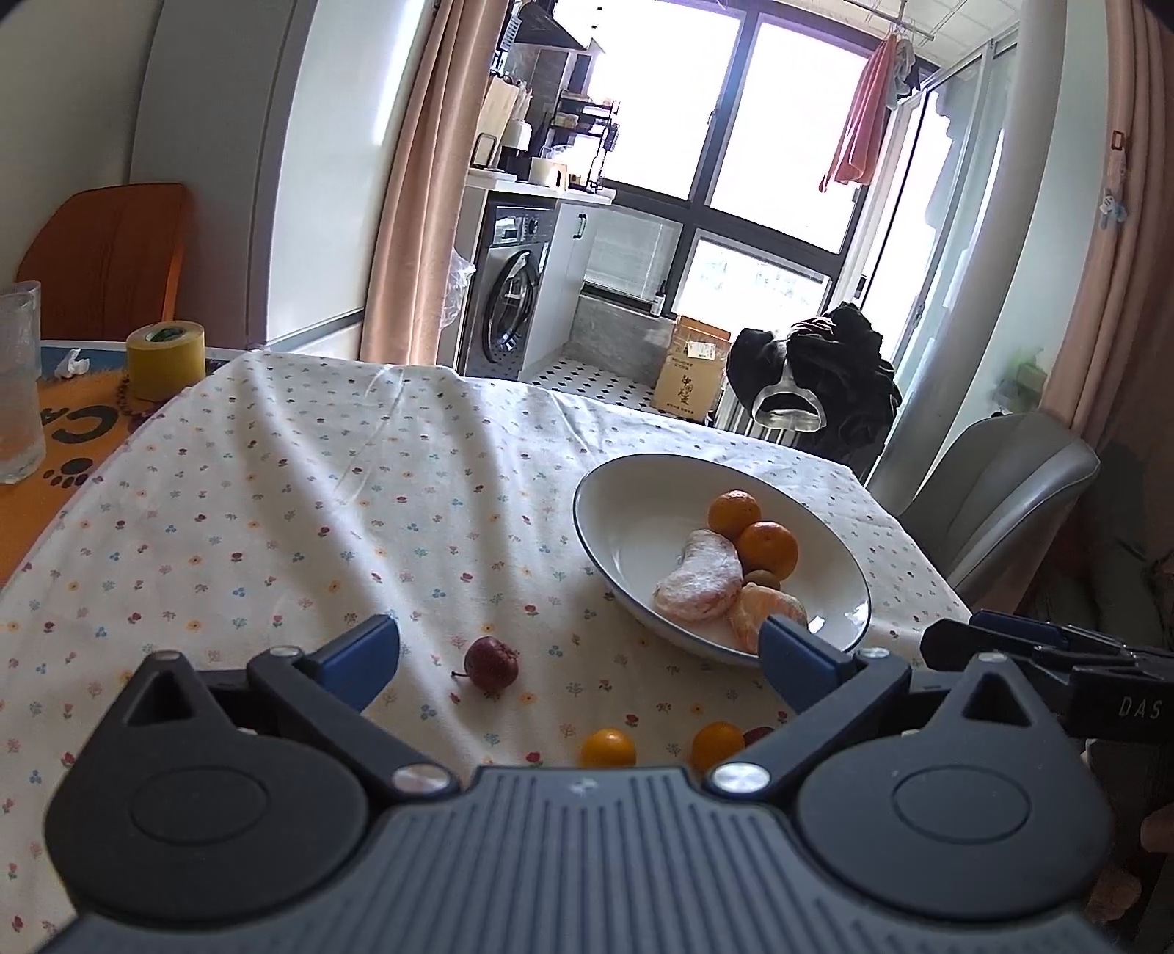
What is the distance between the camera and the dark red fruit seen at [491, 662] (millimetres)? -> ~239 millimetres
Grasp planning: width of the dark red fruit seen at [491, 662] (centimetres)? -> ~2.6 centimetres
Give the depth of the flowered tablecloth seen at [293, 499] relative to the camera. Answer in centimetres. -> ~30.8 centimetres
